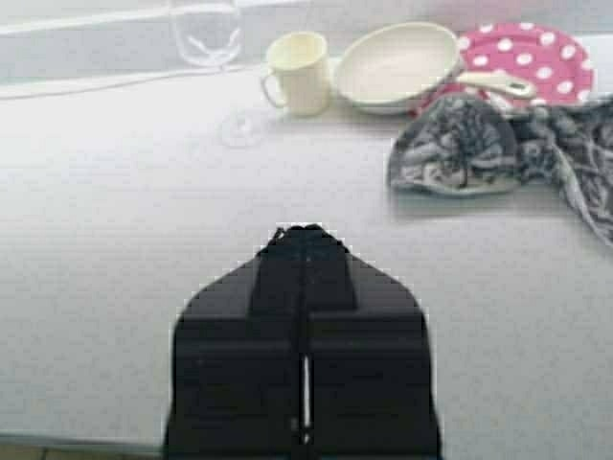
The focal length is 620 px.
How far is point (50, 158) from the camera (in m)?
0.831
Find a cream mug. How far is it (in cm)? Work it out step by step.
Position in the image: (297, 57)
Edge pixels: (295, 33), (295, 114)
Size in the image = 114 - 33 = 81 px
True size ≈ 9.9 cm
Distance from the camera = focal length · true size / size in the image = 620 · 9.9 / 81 = 75.8 cm
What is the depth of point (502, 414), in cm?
50.0
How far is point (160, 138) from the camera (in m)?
0.814
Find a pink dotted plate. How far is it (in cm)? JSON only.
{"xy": [541, 55], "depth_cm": 73.7}
